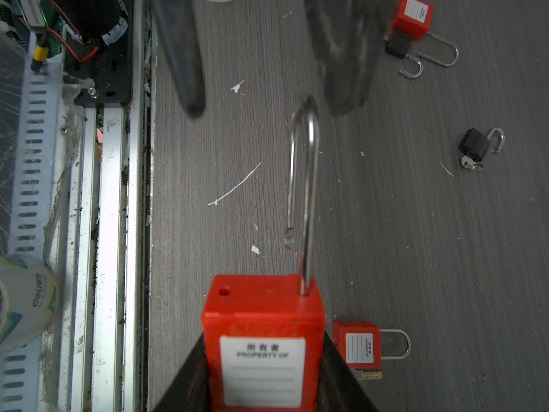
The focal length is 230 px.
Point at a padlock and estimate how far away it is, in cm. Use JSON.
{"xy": [357, 336], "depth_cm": 24.4}
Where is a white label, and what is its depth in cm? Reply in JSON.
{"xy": [261, 362], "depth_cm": 7.4}
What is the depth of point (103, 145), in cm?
26.7
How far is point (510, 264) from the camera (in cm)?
29.4
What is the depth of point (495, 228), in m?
0.300
